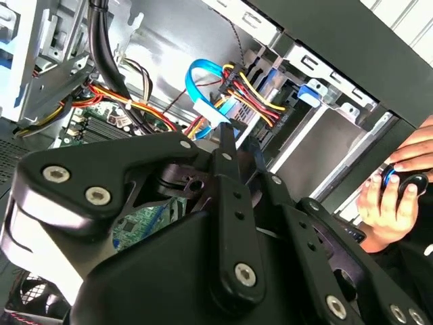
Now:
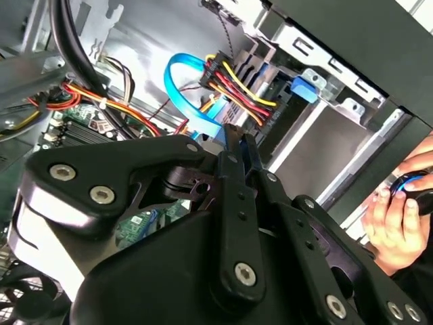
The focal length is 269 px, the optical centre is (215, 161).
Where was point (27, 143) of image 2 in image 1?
[49, 137]
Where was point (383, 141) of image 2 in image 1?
[375, 139]
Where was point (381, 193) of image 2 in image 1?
[373, 179]
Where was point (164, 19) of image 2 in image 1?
[176, 21]
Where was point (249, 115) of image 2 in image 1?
[260, 117]
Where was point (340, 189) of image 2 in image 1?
[337, 179]
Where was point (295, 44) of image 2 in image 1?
[303, 60]
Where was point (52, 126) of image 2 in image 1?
[74, 122]
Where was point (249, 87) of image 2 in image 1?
[259, 90]
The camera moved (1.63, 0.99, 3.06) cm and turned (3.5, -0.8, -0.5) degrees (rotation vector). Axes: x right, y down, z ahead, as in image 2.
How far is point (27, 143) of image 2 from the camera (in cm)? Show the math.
In image 1: (49, 137)
Lens distortion: small
With the camera's turn undone = (49, 137) rotated by (-3.5, 0.8, 0.5) degrees = (55, 152)
Shift in x = 55 - 27 = 28 px
Pixels from centre = 55 - 215 = -160 px
Depth = (focal length * move right - pixels from centre * move ahead) / shift = (269 * 1.63 - (-160) * 3.06) / 28 = (438.47 - (-489.6)) / 28 = 928.07 / 28 = 33.1 cm
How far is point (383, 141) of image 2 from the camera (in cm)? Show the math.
In image 1: (375, 139)
Lens distortion: small
With the camera's turn undone = (375, 139) rotated by (-3.5, 0.8, 0.5) degrees = (380, 157)
Shift in y = 157 - 141 = 16 px
Pixels from centre = 157 - 161 = -4 px
Depth = (focal length * move down - pixels from centre * move ahead) / shift = (269 * 0.99 - (-4) * 3.06) / 16 = (266.31 - (-12.24)) / 16 = 278.55 / 16 = 17.4 cm
